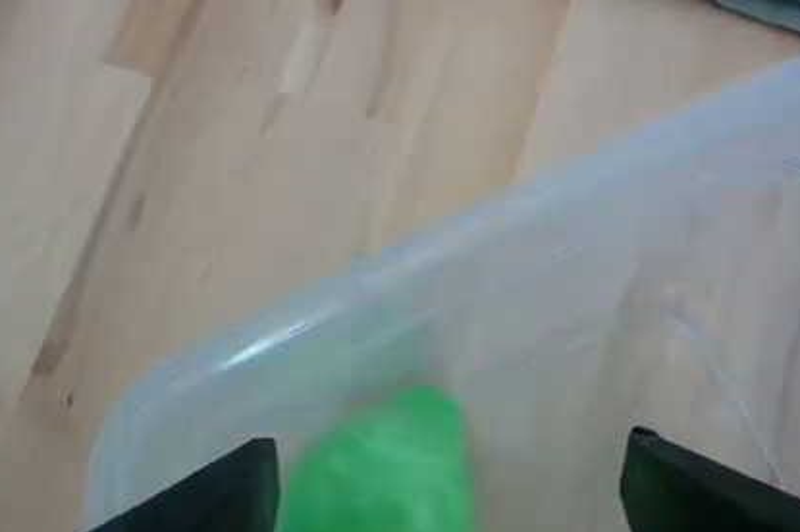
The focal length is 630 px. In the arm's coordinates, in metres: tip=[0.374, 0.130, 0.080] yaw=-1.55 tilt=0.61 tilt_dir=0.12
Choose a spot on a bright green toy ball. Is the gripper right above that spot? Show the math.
Bright green toy ball: pixel (373, 505)
Going straight down, the gripper lands at: (443, 477)
Error right in the image ≈ -0.017 m
Error up in the image ≈ -0.007 m
Image right, in the arm's axes = (cos(yaw), sin(yaw)) = (cos(-1.55), sin(-1.55)) = (0.021, -1.000)
Image up, in the arm's axes = (-sin(yaw), cos(yaw)) = (1.000, 0.021)
Move = error right × image right + error up × image up = -0.017 × (0.021, -1.000) + (-0.007) × (1.000, 0.021) = (-0.007, 0.017) m
Goal = tip + move = (0.374, 0.130) + (-0.007, 0.017) = (0.367, 0.147) m
Distance to move = √((-0.007)² + 0.017²) = 0.018 m
Lined up (within 0.02 m)? 0.018 < 0.02, so yes
